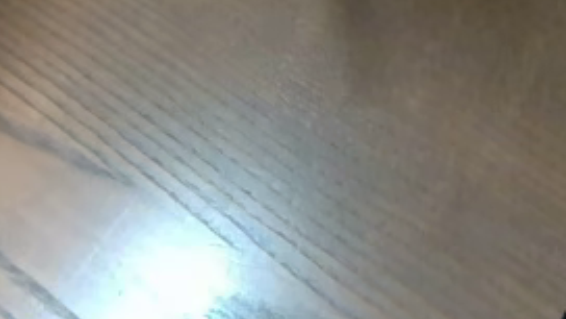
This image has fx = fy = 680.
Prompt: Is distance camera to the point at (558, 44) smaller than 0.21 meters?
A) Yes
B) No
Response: B

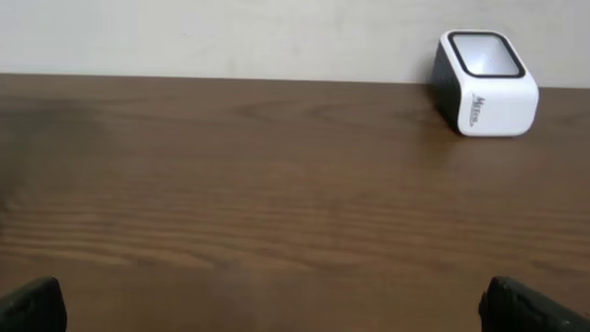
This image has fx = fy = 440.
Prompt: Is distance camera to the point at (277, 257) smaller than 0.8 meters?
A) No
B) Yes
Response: B

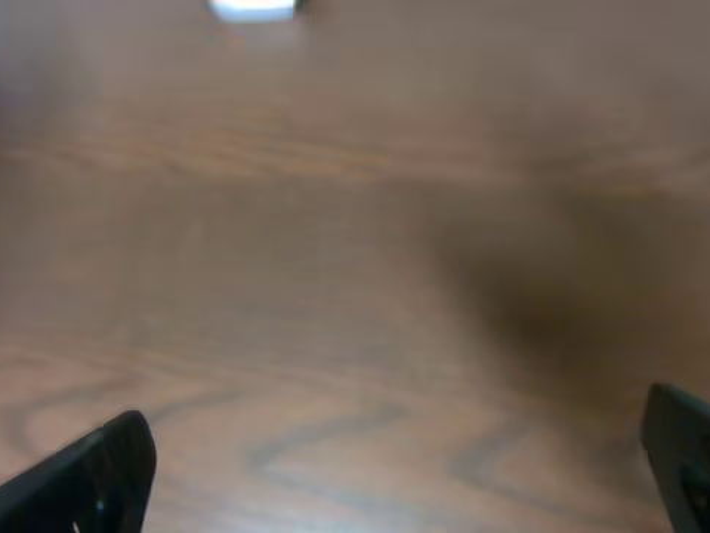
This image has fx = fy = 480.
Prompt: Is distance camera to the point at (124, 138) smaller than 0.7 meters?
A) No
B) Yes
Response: B

